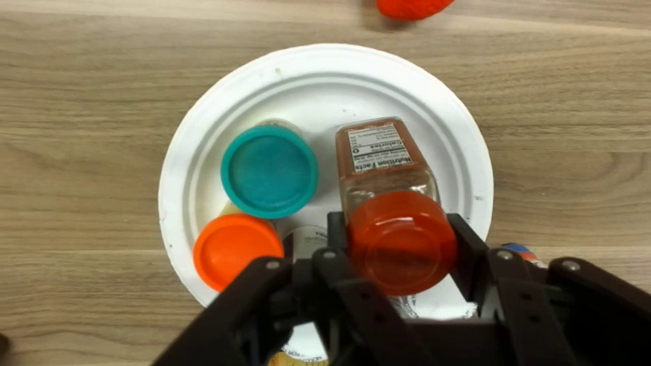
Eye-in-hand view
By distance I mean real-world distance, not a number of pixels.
[INFO] the spot at x=93, y=185 ↔ the spot at x=122, y=226 distance: 3 centimetres
[INFO] the spot at x=243, y=295 distance from the spot at x=564, y=250: 28 centimetres
[INFO] the spot at x=539, y=117 distance from viewpoint: 25 centimetres
[INFO] distance from camera to the spot at x=501, y=28: 23 centimetres
[INFO] 3D dist the spot at x=539, y=117 to the spot at x=513, y=27: 6 centimetres
